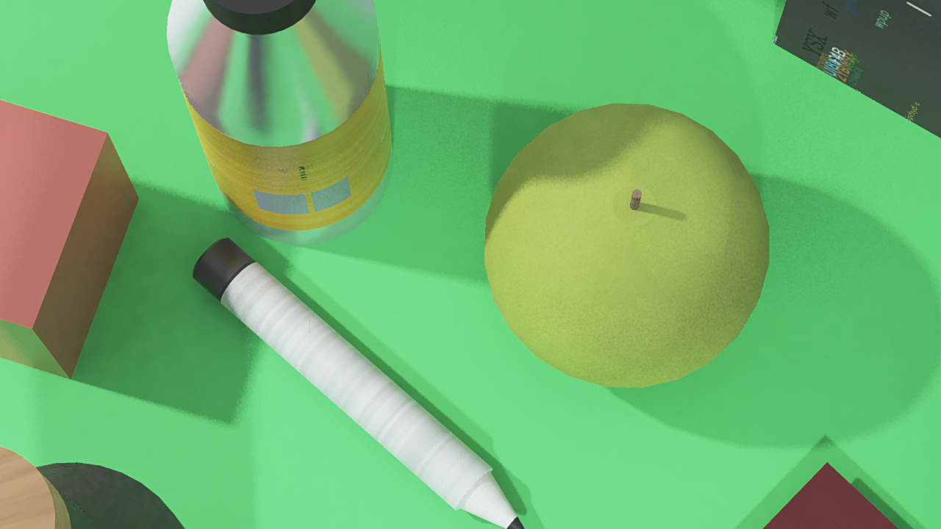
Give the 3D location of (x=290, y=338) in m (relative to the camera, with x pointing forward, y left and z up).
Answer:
(0.647, 0.052, -0.021)

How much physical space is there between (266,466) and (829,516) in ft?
0.531

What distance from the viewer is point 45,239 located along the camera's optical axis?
2.002 ft

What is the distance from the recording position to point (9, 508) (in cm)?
41.5

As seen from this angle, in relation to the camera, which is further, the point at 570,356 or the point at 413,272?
the point at 413,272

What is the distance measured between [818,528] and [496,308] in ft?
0.372

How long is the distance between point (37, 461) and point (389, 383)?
0.105 m

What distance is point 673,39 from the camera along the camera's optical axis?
68.8 centimetres

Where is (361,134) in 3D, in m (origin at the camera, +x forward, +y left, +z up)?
(0.607, 0.029, 0.035)

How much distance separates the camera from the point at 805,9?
0.654 metres

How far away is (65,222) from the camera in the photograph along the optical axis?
2.007 feet

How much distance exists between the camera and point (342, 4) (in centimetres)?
56.3

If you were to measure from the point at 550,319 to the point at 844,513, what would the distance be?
0.105m

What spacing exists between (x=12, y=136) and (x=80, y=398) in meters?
0.085

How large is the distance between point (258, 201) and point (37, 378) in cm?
8.8

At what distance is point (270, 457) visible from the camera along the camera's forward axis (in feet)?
2.141

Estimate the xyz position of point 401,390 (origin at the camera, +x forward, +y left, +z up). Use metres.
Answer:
(0.646, 0.020, -0.036)

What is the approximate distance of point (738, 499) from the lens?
0.648 meters

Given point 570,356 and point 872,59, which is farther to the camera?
point 872,59

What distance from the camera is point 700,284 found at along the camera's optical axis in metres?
0.598
